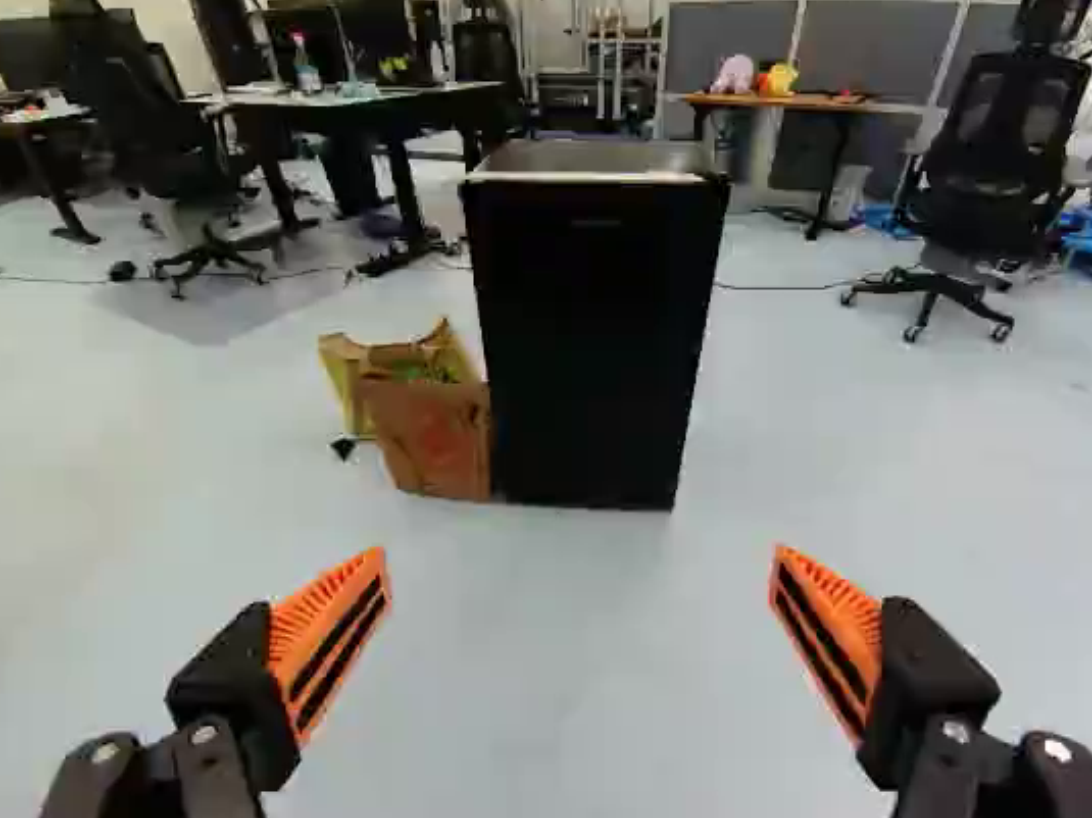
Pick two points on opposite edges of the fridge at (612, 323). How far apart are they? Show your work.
Actual span ≈ 44.4 cm
Edges: (478, 319), (704, 327)
Apparent span = √((704 − 478)² + (327 − 319)²) = 226 px
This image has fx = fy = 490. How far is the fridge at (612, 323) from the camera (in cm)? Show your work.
Distance from the camera = focal length × actual span ÷ apparent span = 490 × 44.4 ÷ 226 = 96.3 cm
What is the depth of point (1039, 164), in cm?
161.8
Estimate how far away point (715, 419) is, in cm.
157.0
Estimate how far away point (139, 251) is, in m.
2.930
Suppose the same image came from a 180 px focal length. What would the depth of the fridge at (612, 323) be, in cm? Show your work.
Distance from the camera = focal length × actual span ÷ apparent span = 180 × 44.4 ÷ 226 = 35.4 cm
